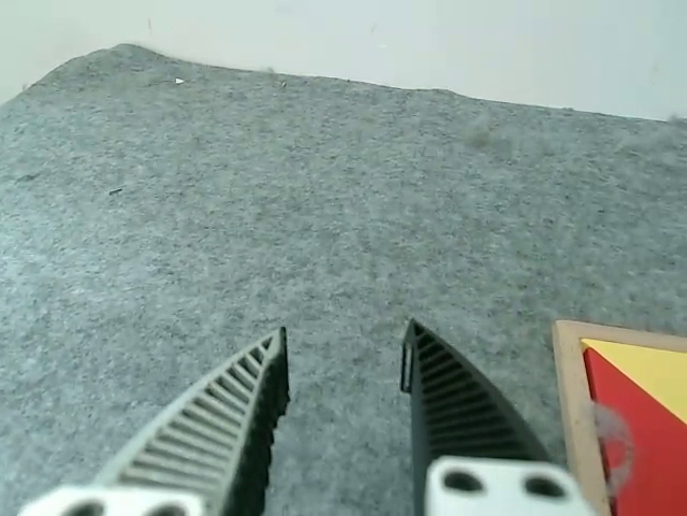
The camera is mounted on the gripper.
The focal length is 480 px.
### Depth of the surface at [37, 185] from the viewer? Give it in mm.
340 millimetres

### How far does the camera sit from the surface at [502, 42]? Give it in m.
0.403 metres

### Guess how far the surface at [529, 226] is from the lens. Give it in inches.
11.9 inches

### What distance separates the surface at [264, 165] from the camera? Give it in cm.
35.7 centimetres

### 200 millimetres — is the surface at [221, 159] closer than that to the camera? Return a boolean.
False

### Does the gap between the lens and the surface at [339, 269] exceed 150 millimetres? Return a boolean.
True

